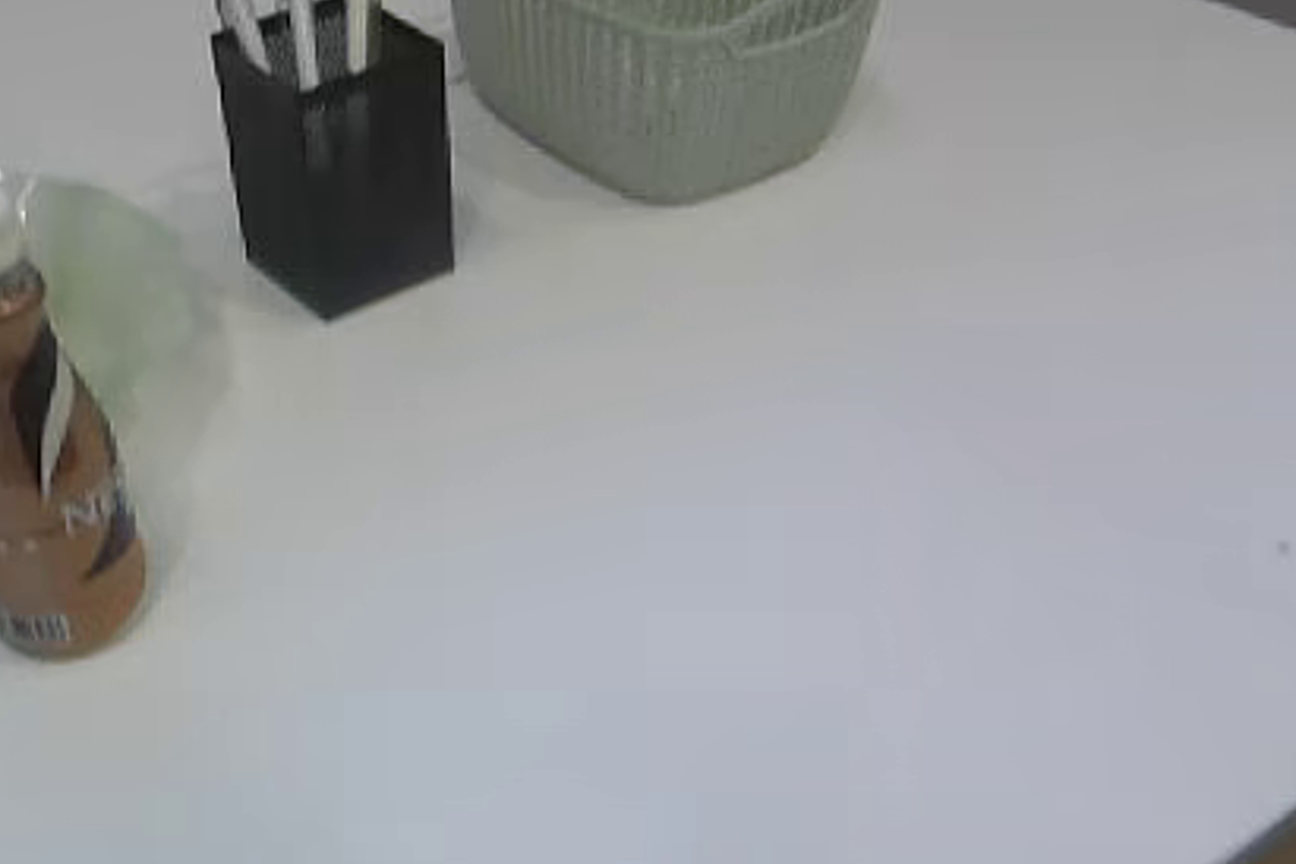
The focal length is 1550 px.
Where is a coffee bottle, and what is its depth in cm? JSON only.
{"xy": [26, 465], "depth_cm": 47.8}
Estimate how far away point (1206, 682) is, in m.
0.510
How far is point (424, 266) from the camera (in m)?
0.700
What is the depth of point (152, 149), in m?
0.794
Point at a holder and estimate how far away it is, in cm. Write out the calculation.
Pixel: (342, 165)
Edge pixels: (235, 176), (447, 142)
Span in the image = √((447 - 235)² + (176 - 142)²) = 215 px
Actual span ≈ 9.5 cm
Depth = focal length · actual span / span in the image = 1550 · 9.5 / 215 = 68.5 cm
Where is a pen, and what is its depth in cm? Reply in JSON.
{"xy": [238, 7], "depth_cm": 64.2}
